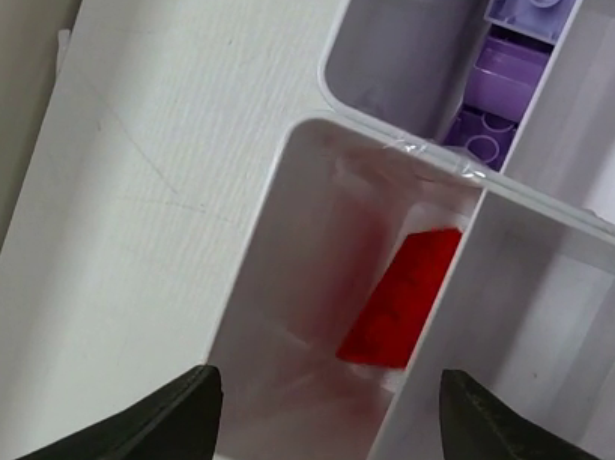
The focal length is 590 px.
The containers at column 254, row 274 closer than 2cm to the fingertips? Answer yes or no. no
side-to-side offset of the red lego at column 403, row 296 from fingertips 2.9cm to the right or so.
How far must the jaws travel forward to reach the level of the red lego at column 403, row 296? Approx. 8.8cm.
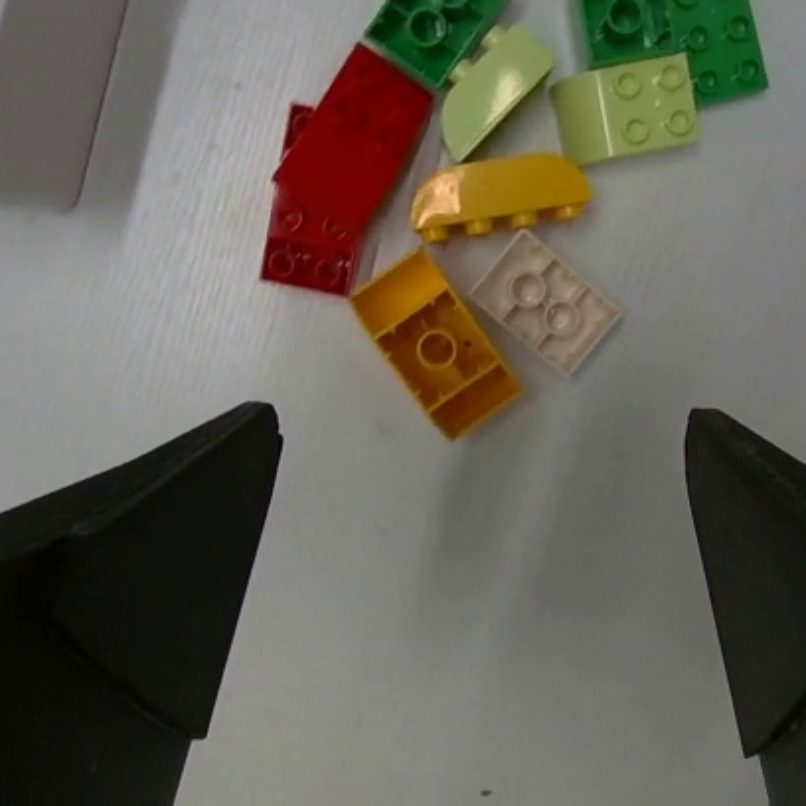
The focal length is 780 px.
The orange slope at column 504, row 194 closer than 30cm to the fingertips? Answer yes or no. yes
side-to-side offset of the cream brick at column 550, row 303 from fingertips 2.1cm to the right or so.
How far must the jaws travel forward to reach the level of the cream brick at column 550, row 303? Approx. 10.4cm.
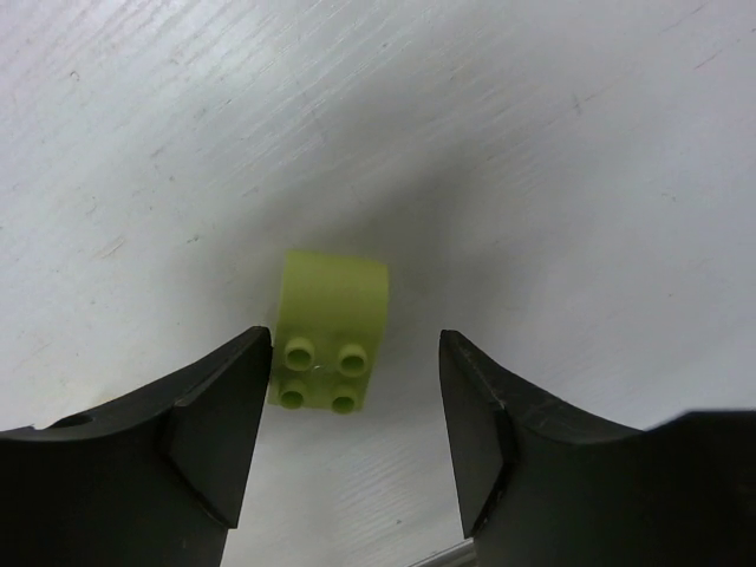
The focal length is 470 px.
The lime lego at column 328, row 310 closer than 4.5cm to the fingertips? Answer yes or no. yes
